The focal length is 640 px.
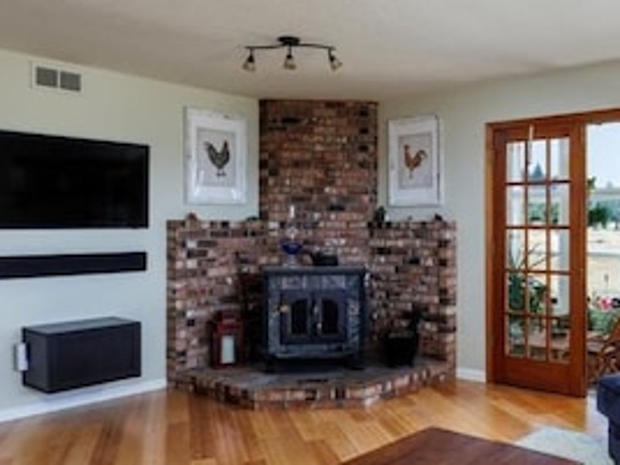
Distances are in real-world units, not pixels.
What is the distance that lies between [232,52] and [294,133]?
4.95 feet

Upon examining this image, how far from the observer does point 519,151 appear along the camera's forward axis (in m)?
4.80

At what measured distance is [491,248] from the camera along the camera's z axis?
193 inches

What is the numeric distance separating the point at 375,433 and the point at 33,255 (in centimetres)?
250

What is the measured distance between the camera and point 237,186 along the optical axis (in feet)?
18.2

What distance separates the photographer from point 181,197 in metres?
5.29

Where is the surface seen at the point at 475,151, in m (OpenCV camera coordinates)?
(1.34, -0.65, 4.98)

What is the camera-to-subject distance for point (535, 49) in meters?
3.85

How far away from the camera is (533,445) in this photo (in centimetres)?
344

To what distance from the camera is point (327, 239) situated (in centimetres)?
562

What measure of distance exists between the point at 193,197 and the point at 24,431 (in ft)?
6.44

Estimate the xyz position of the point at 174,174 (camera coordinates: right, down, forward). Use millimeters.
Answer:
(-988, -451, 5255)

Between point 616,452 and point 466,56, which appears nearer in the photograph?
point 616,452

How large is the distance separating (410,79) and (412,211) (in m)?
1.16

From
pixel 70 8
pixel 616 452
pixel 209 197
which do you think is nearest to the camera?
pixel 616 452

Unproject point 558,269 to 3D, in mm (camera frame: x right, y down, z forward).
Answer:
(1881, 280, 4578)

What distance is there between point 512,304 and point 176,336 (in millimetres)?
2599

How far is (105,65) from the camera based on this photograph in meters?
4.77

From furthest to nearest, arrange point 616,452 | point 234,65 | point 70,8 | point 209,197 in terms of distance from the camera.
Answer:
point 209,197, point 234,65, point 70,8, point 616,452

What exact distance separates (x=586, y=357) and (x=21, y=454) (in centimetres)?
357

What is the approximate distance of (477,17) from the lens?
3292 mm

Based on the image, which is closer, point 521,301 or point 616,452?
point 616,452

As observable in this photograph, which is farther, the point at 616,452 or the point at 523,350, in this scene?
the point at 523,350
